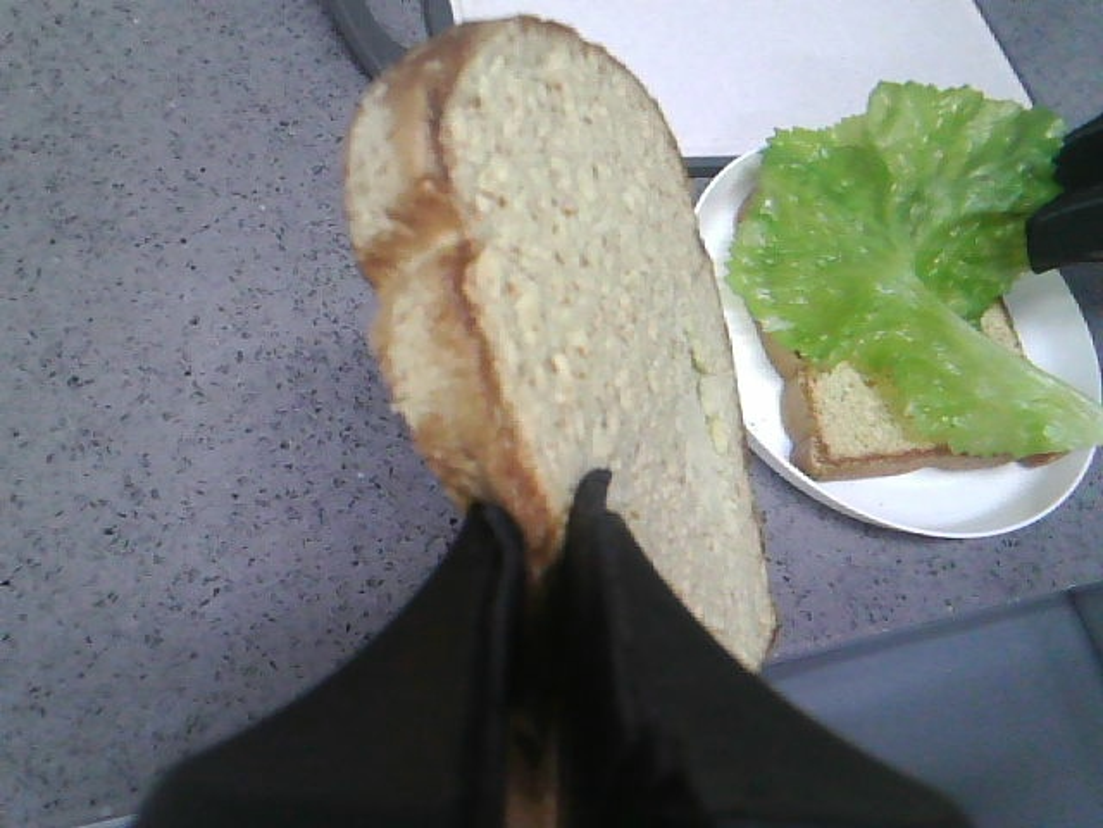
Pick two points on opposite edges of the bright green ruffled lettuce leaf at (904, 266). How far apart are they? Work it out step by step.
True size: about 13.7 cm
Endpoints: (879, 86), (928, 438)
Size in pixels = sqrt((928 - 879)^2 + (438 - 86)^2) = 355 px
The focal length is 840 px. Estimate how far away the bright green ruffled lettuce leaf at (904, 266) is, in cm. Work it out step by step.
Depth = focal length * true size / size in pixels = 840 * 13.7 / 355 = 32.4 cm
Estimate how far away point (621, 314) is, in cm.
14.2
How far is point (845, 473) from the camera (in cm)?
31.1
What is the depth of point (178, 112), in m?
0.325
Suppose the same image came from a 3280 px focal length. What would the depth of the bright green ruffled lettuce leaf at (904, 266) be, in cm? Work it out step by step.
Depth = focal length * true size / size in pixels = 3280 * 13.7 / 355 = 126.6 cm
